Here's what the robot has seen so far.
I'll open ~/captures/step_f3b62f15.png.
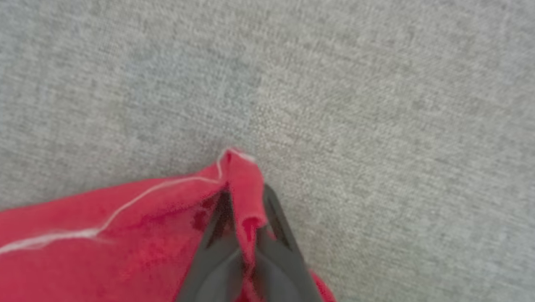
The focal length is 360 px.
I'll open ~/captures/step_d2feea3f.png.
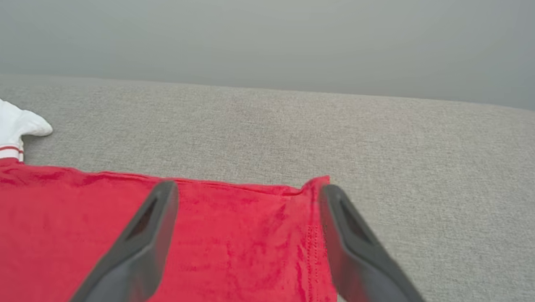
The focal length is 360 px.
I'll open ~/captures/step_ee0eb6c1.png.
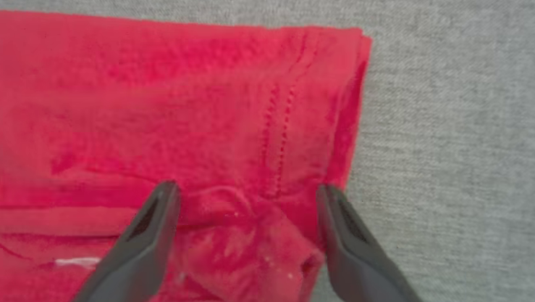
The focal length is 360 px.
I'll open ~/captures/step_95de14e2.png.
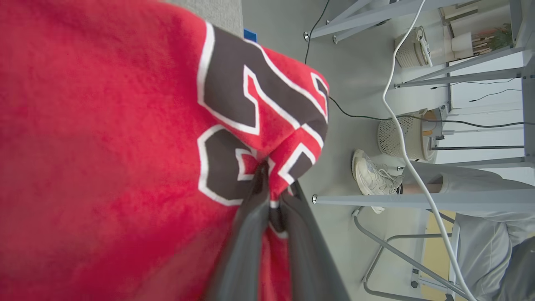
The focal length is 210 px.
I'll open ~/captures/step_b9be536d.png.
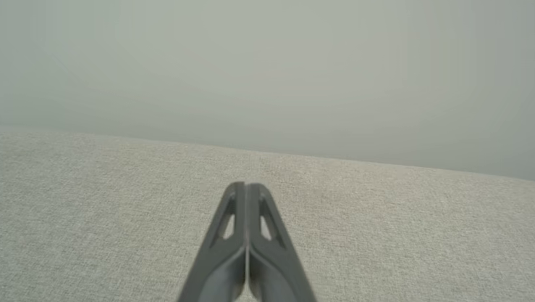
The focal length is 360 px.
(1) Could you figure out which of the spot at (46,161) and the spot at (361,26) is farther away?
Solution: The spot at (361,26), I'd say.
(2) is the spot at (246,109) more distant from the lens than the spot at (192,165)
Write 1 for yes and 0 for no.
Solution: 1
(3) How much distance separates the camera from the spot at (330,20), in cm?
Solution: I'd estimate 50.1 centimetres.
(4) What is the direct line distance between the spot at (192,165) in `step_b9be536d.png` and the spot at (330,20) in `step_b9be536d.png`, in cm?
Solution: It comes to 28.4 centimetres.
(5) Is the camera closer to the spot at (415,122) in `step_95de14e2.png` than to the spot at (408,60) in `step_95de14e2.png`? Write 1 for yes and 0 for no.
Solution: 1
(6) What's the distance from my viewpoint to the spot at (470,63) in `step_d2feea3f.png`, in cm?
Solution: About 54.1 centimetres from the camera.
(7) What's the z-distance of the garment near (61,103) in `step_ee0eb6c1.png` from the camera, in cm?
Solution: Maybe 11.8 centimetres.
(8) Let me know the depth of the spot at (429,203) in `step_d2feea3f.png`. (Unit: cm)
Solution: About 28.7 centimetres.
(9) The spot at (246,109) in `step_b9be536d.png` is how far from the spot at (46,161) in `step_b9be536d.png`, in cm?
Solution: About 30.6 centimetres, straight-line.
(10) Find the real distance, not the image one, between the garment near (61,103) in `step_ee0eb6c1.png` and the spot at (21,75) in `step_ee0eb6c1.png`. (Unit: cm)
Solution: The distance is about 2.0 centimetres.
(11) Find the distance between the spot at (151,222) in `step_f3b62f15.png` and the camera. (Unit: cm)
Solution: I'd estimate 8.4 centimetres.
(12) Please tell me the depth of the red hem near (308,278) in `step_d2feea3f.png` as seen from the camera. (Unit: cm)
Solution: 23.0 centimetres from the camera.
